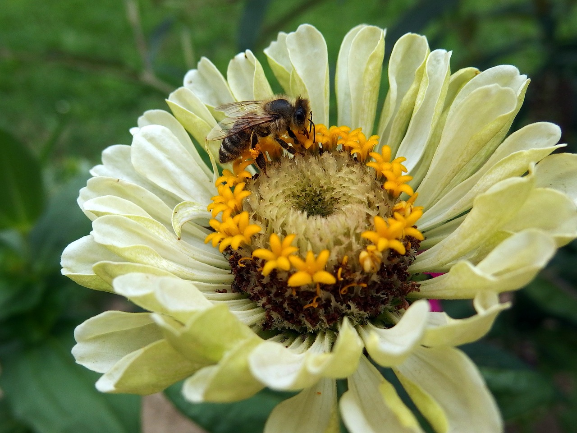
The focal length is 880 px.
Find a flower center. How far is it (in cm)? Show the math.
Pixel: (319, 231)
Opposite edges: (212, 220), (422, 239)
Size in pixels = sqrt((422 - 212)^2 + (239 - 220)^2) = 211 px
Real size ≈ 2.5 cm
Depth = focal length * real size / size in pixels = 880 * 2.5 / 211 = 10.4 cm
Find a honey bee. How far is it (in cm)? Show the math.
Pixel: (261, 126)
Opposite edges: (206, 138), (310, 111)
Size in pixels = sqrt((310 - 206)^2 + (138 - 111)^2) = 107 px
Real size ≈ 1.4 cm
Depth = focal length * real size / size in pixels = 880 * 1.4 / 107 = 11.5 cm
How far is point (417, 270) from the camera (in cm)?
10.5
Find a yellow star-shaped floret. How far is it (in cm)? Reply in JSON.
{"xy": [232, 231], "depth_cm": 10.6}
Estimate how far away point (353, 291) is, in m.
0.102
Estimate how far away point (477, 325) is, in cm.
8.4
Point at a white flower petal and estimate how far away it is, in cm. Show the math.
Pixel: (496, 170)
Opposite edges: (419, 228), (556, 125)
Size in pixels = sqrt((556 - 419)^2 + (228 - 125)^2) = 171 px
Real size ≈ 2.0 cm
Depth = focal length * real size / size in pixels = 880 * 2.0 / 171 = 10.3 cm
